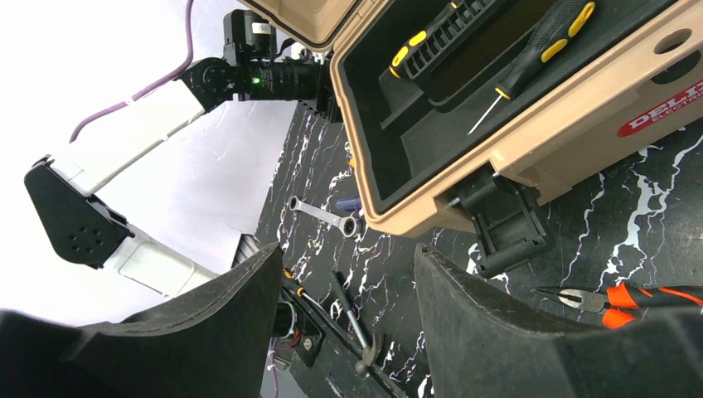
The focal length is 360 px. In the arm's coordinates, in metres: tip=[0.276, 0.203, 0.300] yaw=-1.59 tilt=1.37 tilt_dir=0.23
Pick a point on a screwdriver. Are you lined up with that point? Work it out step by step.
Screwdriver: pixel (567, 16)
Where the gripper would land if lowered vertically: (584, 296)
Error right in the picture: about 0.073 m, after correcting for the viewing angle (in raw pixels, the point is left of the landing spot)
Error up in the picture: about 0.167 m
Picture right, in the arm's axes = (cos(yaw), sin(yaw)) = (cos(-1.59), sin(-1.59)) = (-0.019, -1.000)
Picture up, in the arm's axes = (-sin(yaw), cos(yaw)) = (1.000, -0.019)
Move = error right * picture right + error up * picture up = 0.073 * (-0.019, -1.000) + 0.167 * (1.000, -0.019) = (0.166, -0.076) m
New position = tip + move = (0.276, 0.203) + (0.166, -0.076) = (0.442, 0.127) m
Distance to move = sqrt(0.166^2 + (-0.076)^2) = 0.183 m
Lined up (within 0.02 m)? 0.183 >= 0.02, so no
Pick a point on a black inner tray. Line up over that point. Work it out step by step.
Black inner tray: pixel (414, 128)
Where the gripper would land if lowered vertically: (584, 296)
Error right in the picture: about -0.080 m
Error up in the picture: about 0.163 m
Picture right, in the arm's axes = (cos(yaw), sin(yaw)) = (cos(-1.59), sin(-1.59)) = (-0.019, -1.000)
Picture up, in the arm's axes = (-sin(yaw), cos(yaw)) = (1.000, -0.019)
Move = error right * picture right + error up * picture up = -0.080 * (-0.019, -1.000) + 0.163 * (1.000, -0.019) = (0.165, 0.077) m
New position = tip + move = (0.276, 0.203) + (0.165, 0.077) = (0.441, 0.280) m
Distance to move = sqrt(0.165^2 + 0.077^2) = 0.182 m
Lined up before moving (within 0.02 m)? 0.182 >= 0.02, so no
